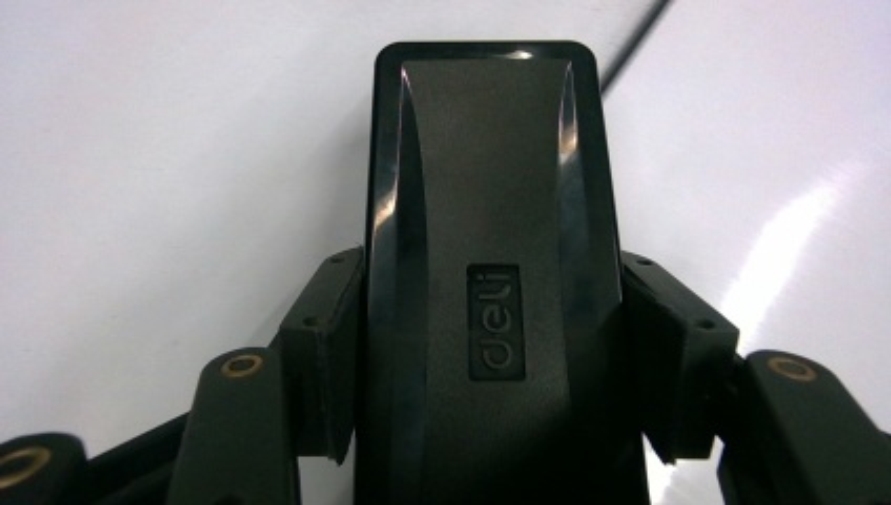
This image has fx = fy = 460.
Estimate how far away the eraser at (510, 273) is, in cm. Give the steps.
True span ≈ 4.3 cm
Opposite edges: (366, 273), (618, 273)
Span in the image = 618 - 366 = 252 px
Depth = focal length · true span / span in the image = 460 · 4.3 / 252 = 7.8 cm
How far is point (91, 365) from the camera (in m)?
0.115
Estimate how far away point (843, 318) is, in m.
0.115
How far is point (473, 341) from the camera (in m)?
0.073
